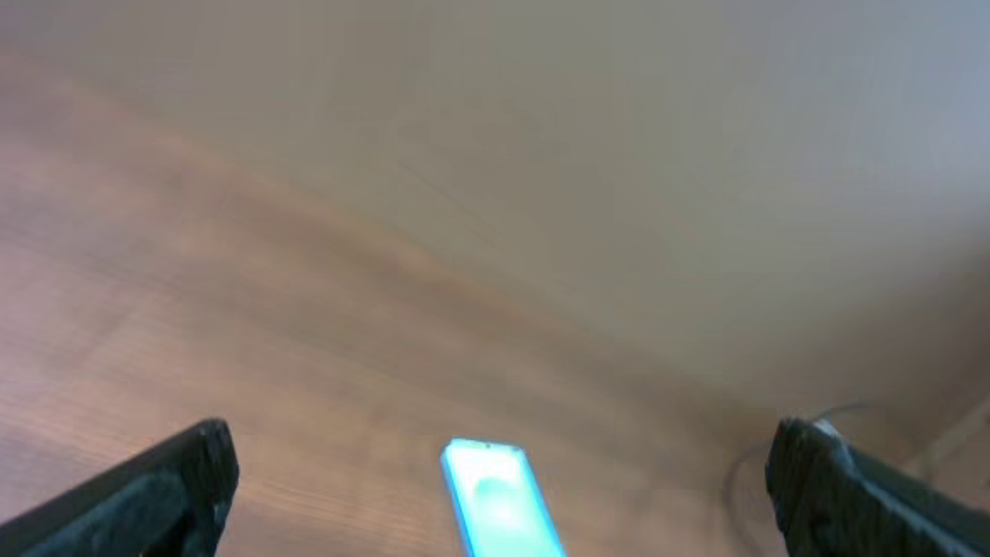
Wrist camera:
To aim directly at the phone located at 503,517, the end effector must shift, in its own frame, down.
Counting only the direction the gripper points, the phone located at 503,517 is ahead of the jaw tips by 17.6 centimeters.
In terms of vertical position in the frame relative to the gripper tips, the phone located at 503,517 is further down.
